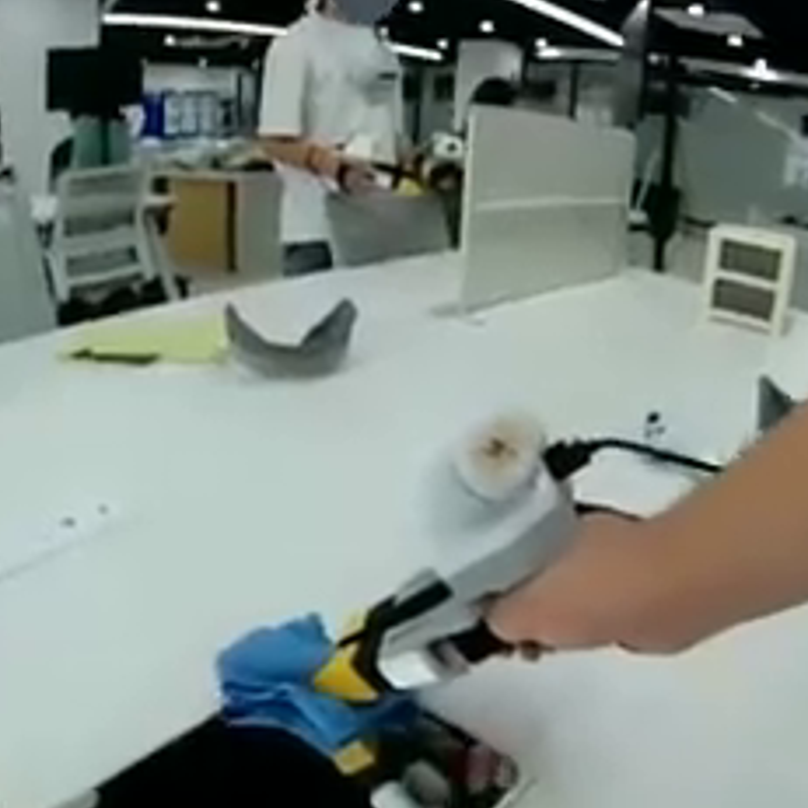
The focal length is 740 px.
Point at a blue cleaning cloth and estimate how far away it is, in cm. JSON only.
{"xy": [267, 666], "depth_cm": 41.2}
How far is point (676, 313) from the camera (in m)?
1.462
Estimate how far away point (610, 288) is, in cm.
162.0
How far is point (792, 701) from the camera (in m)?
0.436
